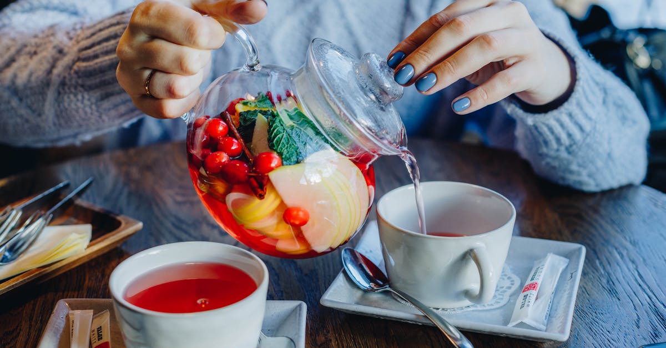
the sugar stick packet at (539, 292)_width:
0.022 m.
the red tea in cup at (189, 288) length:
0.082 m.
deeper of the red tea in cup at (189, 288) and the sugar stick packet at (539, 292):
The sugar stick packet.
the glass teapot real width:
0.137 m.
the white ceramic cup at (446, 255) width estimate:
0.090 m.
